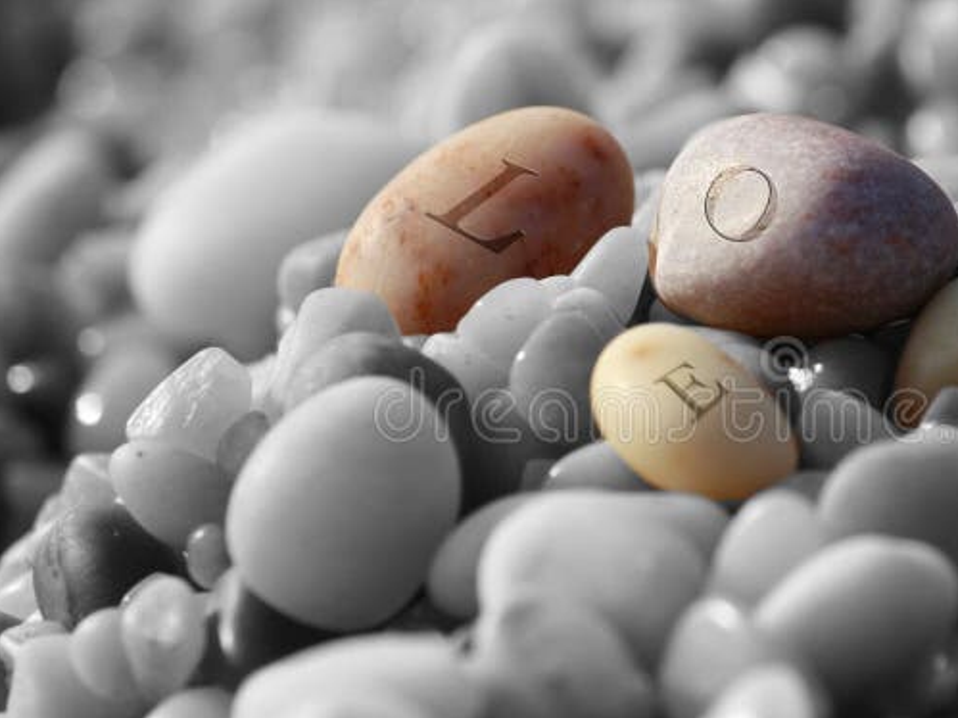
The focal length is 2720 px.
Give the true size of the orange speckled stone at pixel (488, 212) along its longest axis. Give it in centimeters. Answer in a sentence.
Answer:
The length of the orange speckled stone at pixel (488, 212) is about 3.1 cm.
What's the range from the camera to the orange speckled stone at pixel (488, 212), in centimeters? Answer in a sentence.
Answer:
From where the picture was taken, the orange speckled stone at pixel (488, 212) is about 27.2 cm away.
